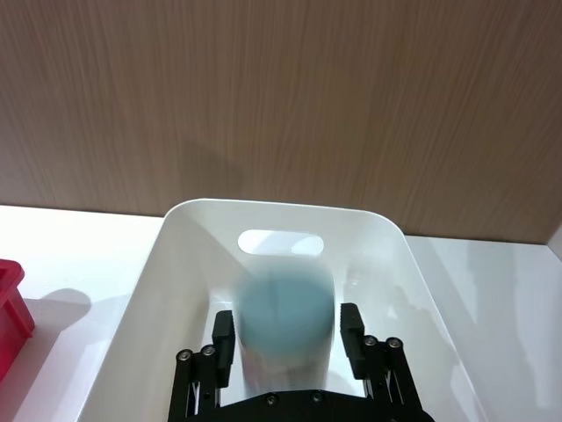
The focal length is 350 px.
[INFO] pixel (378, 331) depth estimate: 307 mm
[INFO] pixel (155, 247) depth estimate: 253 mm
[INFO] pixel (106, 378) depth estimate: 179 mm
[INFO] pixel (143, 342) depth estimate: 224 mm
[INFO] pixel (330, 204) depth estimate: 447 mm
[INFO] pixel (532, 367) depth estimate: 334 mm
